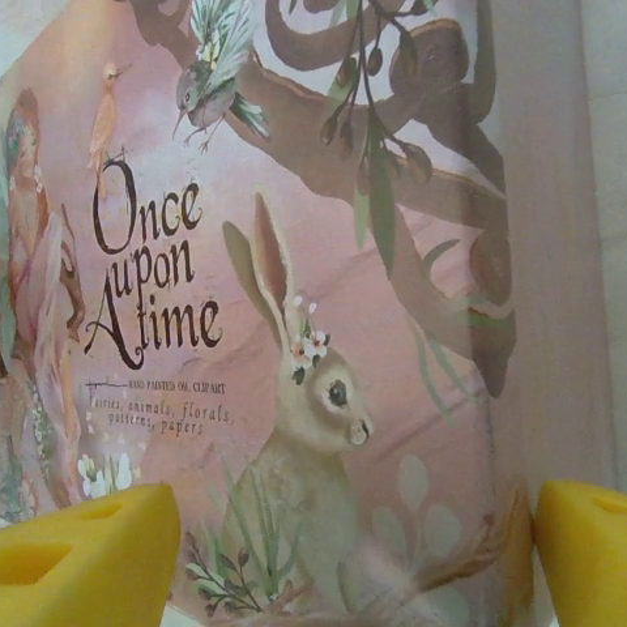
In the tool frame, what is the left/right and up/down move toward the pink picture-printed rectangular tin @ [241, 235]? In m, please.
Left 0.024 meters, up 0.040 meters

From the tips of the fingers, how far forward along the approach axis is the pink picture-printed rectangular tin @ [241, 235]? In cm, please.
3.7 centimeters

